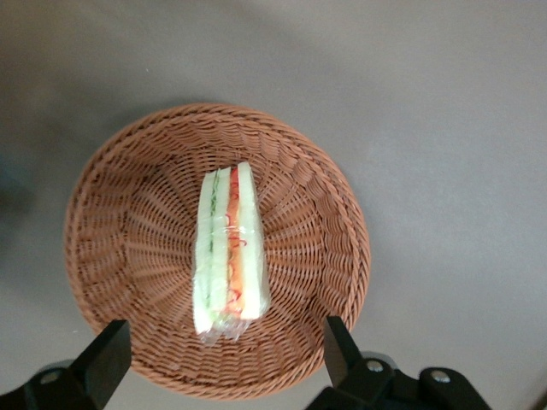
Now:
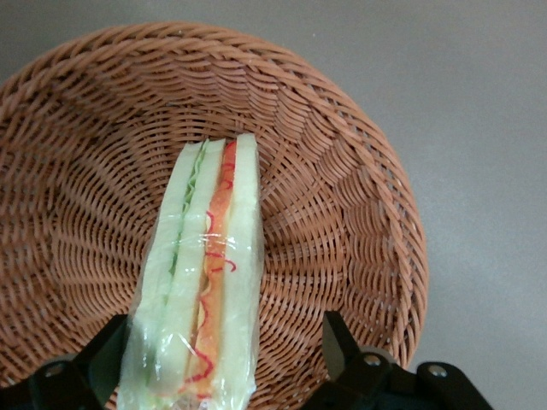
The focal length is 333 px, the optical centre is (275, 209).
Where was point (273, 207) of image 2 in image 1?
[267, 206]
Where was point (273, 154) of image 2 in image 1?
[263, 171]
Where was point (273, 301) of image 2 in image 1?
[276, 268]
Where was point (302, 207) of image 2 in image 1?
[287, 203]
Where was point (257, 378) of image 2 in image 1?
[274, 323]
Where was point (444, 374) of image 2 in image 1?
on the gripper
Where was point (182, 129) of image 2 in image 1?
[201, 163]
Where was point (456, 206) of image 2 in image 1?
[392, 188]
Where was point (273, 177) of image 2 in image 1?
[265, 186]
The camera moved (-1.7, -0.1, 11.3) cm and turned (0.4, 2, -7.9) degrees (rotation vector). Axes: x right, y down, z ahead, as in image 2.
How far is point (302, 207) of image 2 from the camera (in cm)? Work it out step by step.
Same point in image 1: (287, 203)
Lens distortion: small
With the camera's turn undone = (287, 203) rotated by (-0.4, -2, 7.9) degrees = (276, 206)
Parallax in x = 276 - 302 = -26 px
Pixels from centre = 276 - 275 = 1 px
Depth = (focal length × move right - pixels from centre × move ahead) / parallax = (333 × (-1.7) - 1 × 11.3) / (-26) = (-566.1 - 11.3) / (-26) = -577.4 / (-26) = 22.2 cm
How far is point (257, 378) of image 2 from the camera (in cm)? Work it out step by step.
Same point in image 1: (274, 323)
Lens distortion: small
With the camera's turn undone = (274, 323) rotated by (-0.4, -2, 7.9) degrees = (247, 324)
Parallax in y = 324 - 378 = -54 px
Pixels from centre = 324 - 209 = 115 px
Depth = (focal length × move down - pixels from centre × move ahead) / parallax = (333 × (-0.1) - 115 × 11.3) / (-54) = (-33.3 - 1299.5) / (-54) = -1332.8 / (-54) = 24.7 cm
